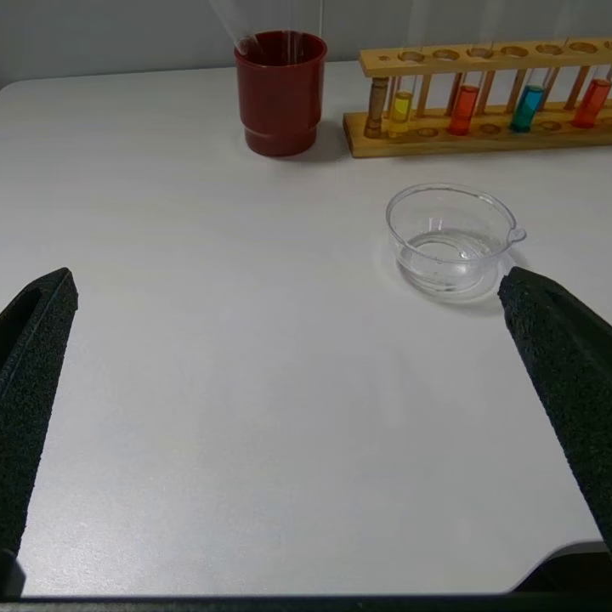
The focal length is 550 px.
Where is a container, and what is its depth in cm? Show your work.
Position in the image: (450, 238)
Edges: (386, 223), (517, 263)
Apparent size = sqrt((517 - 386)^2 + (263 - 223)^2) = 137 px
Real size: about 10.0 cm
Distance from the camera = focal length * real size / apparent size = 550 * 10.0 / 137 = 40.1 cm
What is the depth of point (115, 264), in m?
0.42
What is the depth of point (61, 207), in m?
0.48
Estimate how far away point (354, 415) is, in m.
0.32
